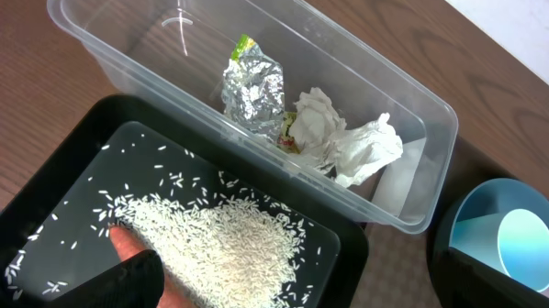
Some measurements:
### From the camera's view, which of the two is not the leftmost: the foil wrapper or the light-blue cup?
A. the light-blue cup
B. the foil wrapper
A

### If your eyes travel up the frame, which of the light-blue cup or the foil wrapper is the final one they meet?
A. the foil wrapper
B. the light-blue cup
A

### In top-left-origin pixel coordinates, would checking whether the y of the foil wrapper is below the y of the light-blue cup numerically return true?
A. no
B. yes
B

### Seen from the wrist camera, if a straight sideways move brings the gripper against the light-blue cup, which side of the light-blue cup, left or right, stays untouched?
A. left
B. right
B

